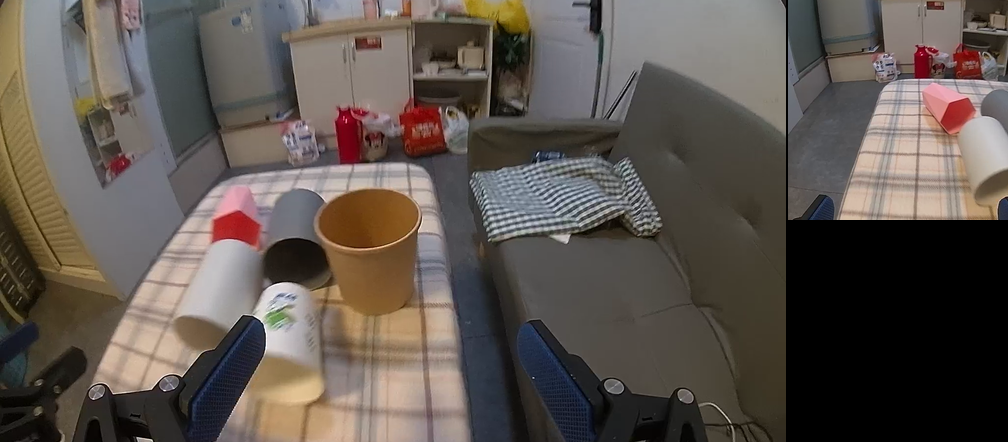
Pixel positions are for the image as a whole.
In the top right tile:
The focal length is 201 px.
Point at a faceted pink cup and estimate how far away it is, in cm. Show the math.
Position in the image: (949, 110)
Opposite edges: (933, 116), (961, 94)
Size in pixels = √((961 − 933)² + (116 − 94)²) = 36 px
Actual size ≈ 5.8 cm
Distance from the camera = focal length × actual size / size in pixels = 201 × 5.8 / 36 = 32.4 cm
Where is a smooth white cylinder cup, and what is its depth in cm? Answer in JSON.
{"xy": [994, 158], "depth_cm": 19.9}
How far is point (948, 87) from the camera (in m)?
0.475
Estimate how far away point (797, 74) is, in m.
1.320
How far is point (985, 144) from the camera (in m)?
0.220
